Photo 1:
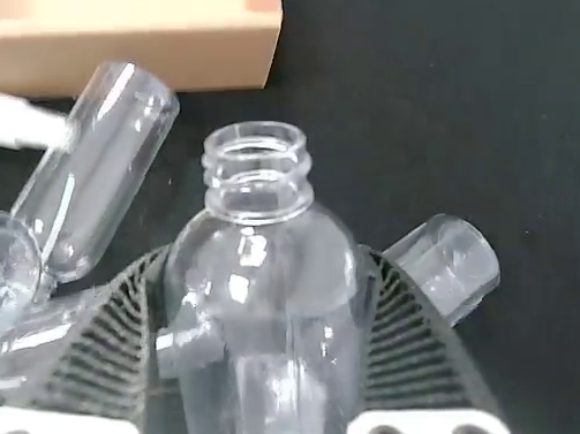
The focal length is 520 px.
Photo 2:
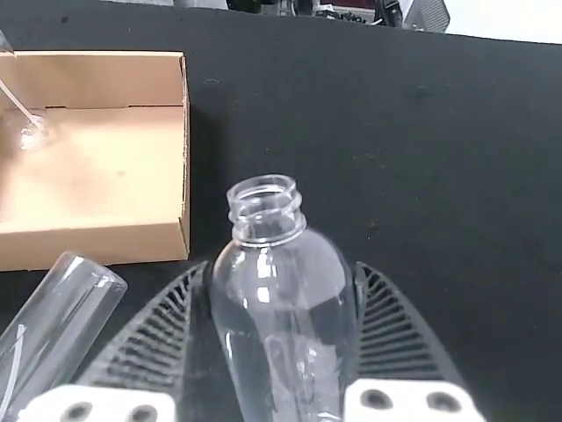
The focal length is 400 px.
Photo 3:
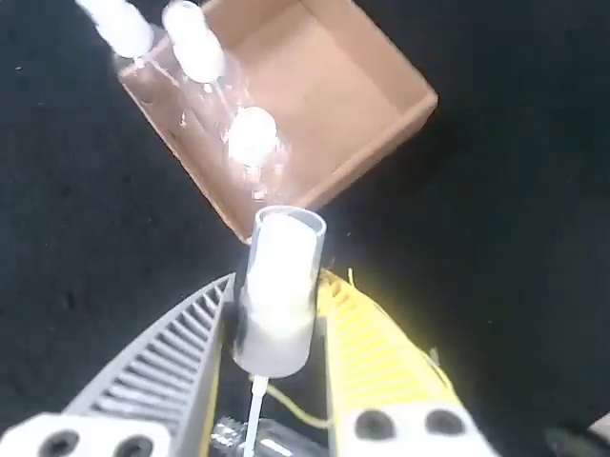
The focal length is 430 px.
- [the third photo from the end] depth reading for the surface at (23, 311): 20 cm.
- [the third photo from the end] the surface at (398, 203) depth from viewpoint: 27 cm.
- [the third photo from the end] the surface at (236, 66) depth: 27 cm.
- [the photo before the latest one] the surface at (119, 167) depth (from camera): 30 cm.
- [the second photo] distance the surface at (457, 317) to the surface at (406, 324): 18 cm.
